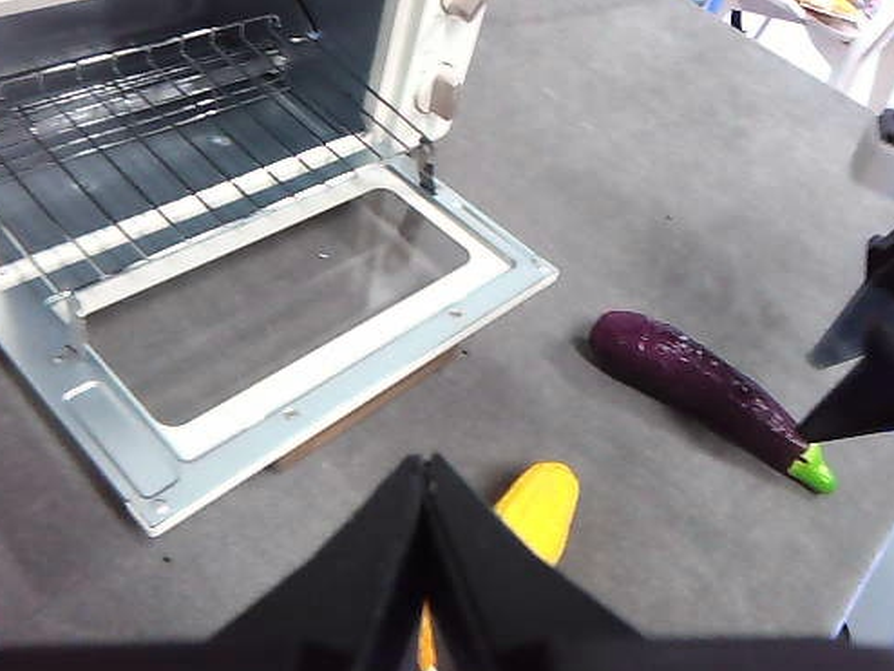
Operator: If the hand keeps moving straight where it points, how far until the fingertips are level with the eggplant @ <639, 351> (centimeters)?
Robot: 36.5cm.
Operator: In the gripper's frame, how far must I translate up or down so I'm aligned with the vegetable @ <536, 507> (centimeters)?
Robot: Down: 15.9cm.
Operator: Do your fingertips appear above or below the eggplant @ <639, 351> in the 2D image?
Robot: Below.
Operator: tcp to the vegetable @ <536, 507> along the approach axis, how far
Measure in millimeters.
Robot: 243mm.
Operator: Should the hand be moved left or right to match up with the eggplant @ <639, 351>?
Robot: Right.
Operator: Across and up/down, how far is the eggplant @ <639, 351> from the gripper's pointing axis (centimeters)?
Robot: Right: 13.4cm and down: 12.8cm.
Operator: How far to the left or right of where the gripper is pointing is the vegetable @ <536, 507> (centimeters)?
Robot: Right: 5.5cm.
